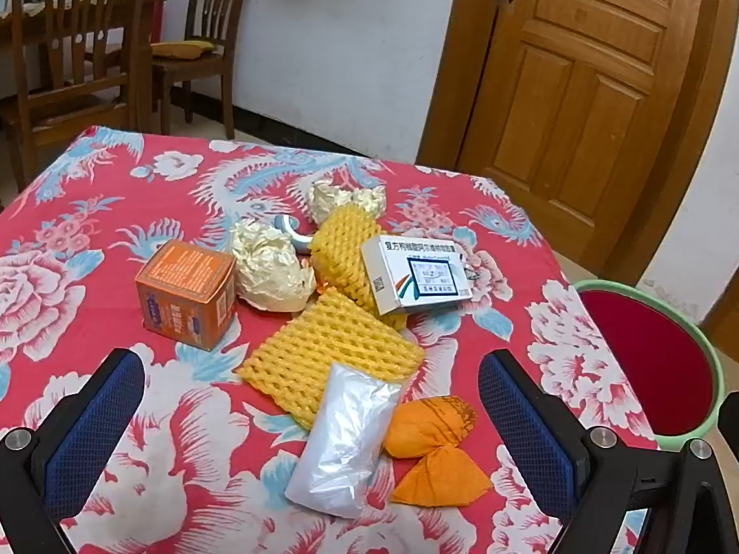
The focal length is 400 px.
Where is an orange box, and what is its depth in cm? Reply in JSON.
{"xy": [185, 286], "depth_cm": 21.5}
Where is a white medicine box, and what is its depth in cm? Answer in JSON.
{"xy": [412, 274], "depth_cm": 25.5}
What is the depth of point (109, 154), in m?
0.433
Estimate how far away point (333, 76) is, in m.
1.586
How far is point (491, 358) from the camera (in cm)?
10.1
